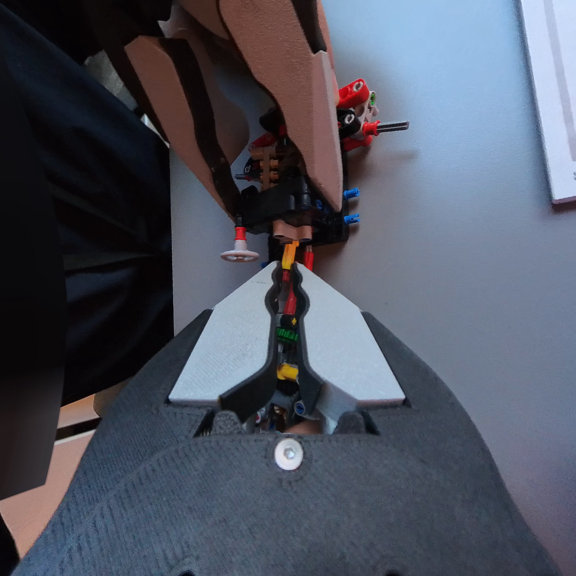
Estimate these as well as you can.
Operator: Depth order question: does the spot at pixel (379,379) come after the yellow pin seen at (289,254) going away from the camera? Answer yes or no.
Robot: No.
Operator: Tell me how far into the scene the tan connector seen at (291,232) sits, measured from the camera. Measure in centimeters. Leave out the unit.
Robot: 14.1
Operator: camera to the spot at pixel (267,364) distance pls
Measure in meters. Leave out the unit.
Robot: 0.074
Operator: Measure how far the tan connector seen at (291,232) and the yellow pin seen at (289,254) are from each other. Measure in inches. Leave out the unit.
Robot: 0.5
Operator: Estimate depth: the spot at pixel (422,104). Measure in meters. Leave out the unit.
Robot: 0.133
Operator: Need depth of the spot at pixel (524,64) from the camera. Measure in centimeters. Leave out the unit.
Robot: 10.8
